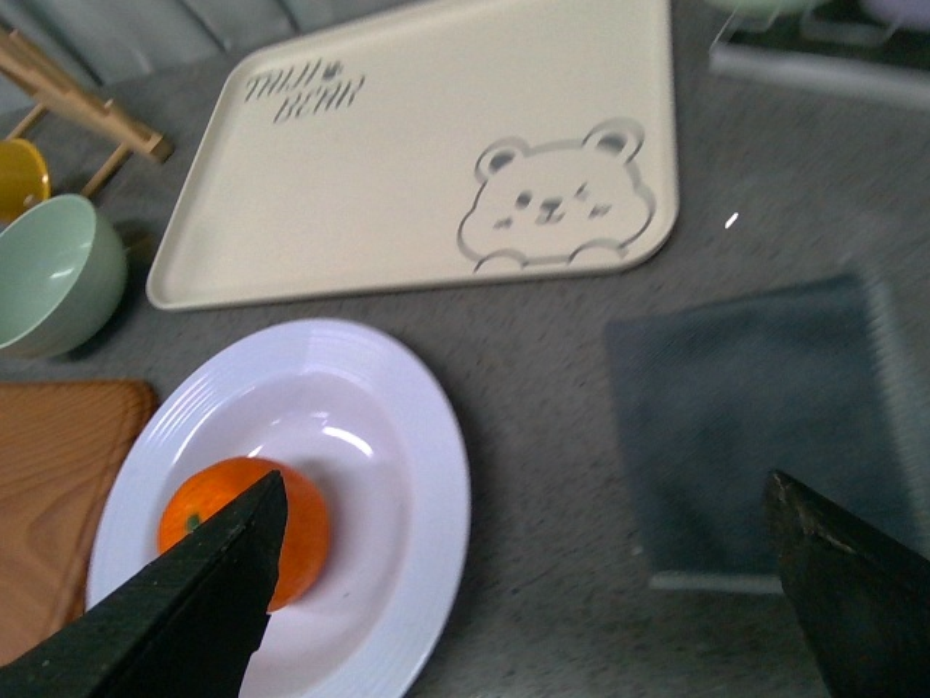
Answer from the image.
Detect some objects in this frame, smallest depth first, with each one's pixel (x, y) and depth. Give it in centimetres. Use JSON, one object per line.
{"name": "dark gray cloth", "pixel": [709, 400], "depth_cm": 25.6}
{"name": "orange fruit", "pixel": [305, 544], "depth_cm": 26.7}
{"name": "white plate", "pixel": [346, 404], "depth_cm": 31.6}
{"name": "brown wooden cutting board", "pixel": [64, 445], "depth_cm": 38.5}
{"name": "cream bear tray", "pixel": [441, 141], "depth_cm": 40.3}
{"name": "light green cup", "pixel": [64, 265], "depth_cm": 47.1}
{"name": "yellow cup", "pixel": [25, 182], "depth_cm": 49.5}
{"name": "wooden rack", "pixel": [51, 87], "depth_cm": 51.2}

